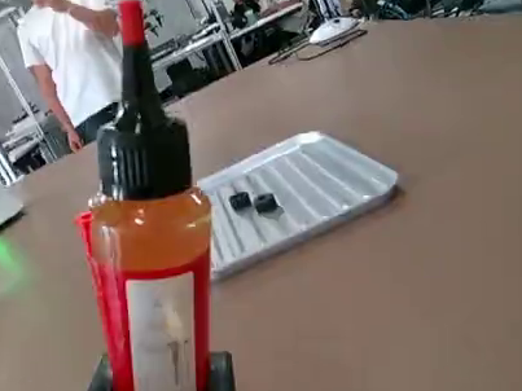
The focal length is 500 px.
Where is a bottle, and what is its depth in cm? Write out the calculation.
Pixel: (148, 214)
Opposite edges: (90, 242), (210, 242)
Apparent span = 210 - 90 = 120 px
Real span ≈ 2.8 cm
Depth = focal length * real span / apparent span = 500 * 2.8 / 120 = 11.7 cm
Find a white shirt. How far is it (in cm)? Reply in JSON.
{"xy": [82, 58], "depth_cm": 223.3}
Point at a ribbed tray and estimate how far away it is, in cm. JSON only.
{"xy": [327, 183], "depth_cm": 48.8}
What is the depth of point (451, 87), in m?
0.595
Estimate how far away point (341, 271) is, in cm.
34.9
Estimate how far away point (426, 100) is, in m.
0.590
